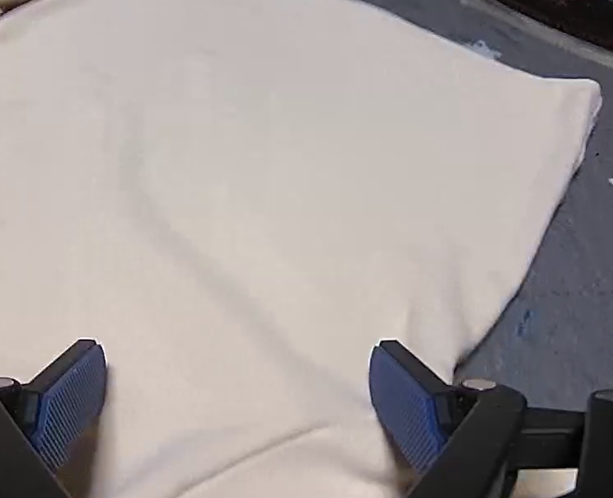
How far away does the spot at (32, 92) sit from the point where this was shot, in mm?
The spot at (32, 92) sits about 241 mm away.
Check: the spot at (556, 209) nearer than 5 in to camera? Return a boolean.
False
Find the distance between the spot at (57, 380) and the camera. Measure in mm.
The spot at (57, 380) sits about 106 mm away.
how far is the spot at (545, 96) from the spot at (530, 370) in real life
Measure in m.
I'd say 0.152 m.
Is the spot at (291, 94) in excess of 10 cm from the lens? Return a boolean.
True
